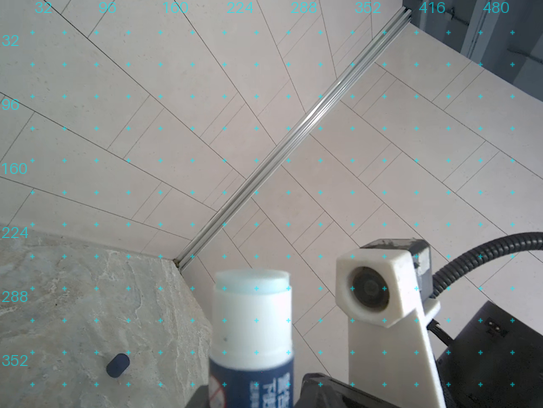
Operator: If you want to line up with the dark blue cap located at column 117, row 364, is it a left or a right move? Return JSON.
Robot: {"result": "left"}
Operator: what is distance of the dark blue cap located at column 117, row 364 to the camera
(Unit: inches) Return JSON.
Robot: {"result_in": 17.5}
